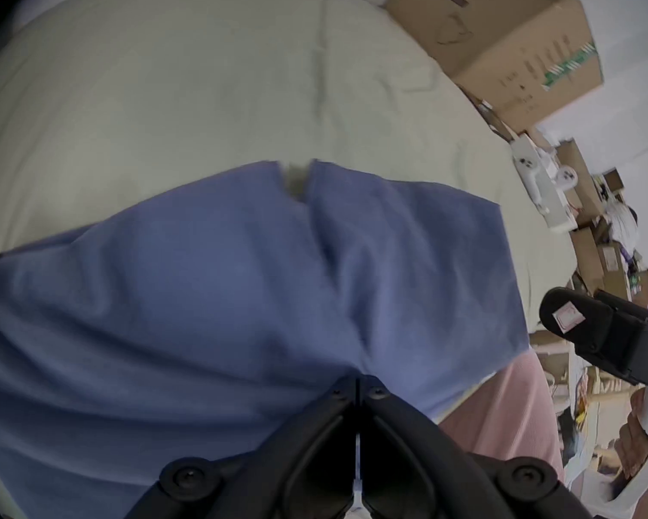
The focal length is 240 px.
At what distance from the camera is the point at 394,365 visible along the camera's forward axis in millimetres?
116

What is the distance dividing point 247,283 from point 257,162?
3.08 inches

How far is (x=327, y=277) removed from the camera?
0.391 feet

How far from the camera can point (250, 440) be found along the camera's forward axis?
0.087m

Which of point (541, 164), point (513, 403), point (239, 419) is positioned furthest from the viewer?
point (541, 164)

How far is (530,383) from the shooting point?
0.185 meters

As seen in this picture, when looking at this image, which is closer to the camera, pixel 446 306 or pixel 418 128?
pixel 446 306

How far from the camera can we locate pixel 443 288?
0.139m

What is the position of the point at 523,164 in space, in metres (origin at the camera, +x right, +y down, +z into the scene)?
(0.477, -0.249, 0.436)

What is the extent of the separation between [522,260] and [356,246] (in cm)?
31.4

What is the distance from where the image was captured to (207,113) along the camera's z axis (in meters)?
0.144

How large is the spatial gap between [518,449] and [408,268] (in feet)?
0.782

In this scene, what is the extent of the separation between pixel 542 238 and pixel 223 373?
22.92 inches

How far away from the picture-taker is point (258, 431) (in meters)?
0.090

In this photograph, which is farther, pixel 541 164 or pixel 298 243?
pixel 541 164

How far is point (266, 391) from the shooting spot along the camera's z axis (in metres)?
0.096

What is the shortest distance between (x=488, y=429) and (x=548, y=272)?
0.354m

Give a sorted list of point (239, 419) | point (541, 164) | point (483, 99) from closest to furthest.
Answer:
point (239, 419), point (541, 164), point (483, 99)

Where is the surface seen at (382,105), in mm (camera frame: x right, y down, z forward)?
(60, -176, 238)

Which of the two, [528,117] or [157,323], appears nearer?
[157,323]

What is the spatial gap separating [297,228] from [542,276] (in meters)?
0.444

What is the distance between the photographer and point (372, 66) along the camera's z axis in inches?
10.79

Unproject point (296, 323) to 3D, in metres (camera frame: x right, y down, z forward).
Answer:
(-0.013, 0.028, 0.106)
